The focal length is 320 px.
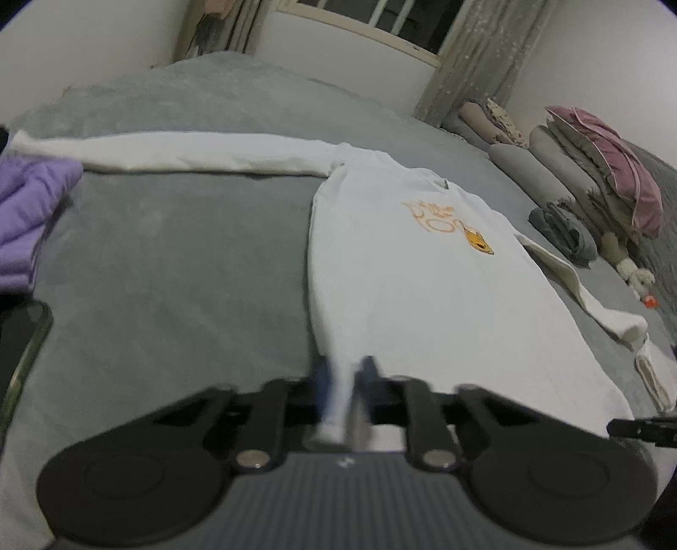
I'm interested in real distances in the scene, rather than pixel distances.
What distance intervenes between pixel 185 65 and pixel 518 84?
2.738m

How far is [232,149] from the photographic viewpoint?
1.013 ft

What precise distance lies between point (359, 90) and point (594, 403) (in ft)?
8.561

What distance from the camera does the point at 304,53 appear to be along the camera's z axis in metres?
1.902

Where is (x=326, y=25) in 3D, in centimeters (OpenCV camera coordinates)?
(-14.7, -202.6, 176.2)

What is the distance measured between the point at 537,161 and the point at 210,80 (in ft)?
4.341

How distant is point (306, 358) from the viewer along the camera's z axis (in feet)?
0.554

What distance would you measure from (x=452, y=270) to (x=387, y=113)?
1049 mm

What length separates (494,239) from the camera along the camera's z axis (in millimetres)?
419

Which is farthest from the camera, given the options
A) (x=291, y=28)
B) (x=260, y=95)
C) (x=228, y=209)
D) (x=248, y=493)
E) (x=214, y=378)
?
(x=291, y=28)

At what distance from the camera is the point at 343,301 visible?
20.5 cm

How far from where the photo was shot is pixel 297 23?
5.642 feet

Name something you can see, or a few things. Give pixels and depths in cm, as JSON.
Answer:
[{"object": "grey bed", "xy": [169, 254], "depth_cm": 17.9}]

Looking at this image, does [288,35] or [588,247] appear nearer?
[588,247]

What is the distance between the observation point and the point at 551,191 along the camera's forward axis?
3.228ft

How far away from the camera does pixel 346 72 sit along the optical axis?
2.058 meters

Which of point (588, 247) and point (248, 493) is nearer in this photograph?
point (248, 493)

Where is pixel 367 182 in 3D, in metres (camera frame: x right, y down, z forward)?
(0.028, -0.136, 0.376)
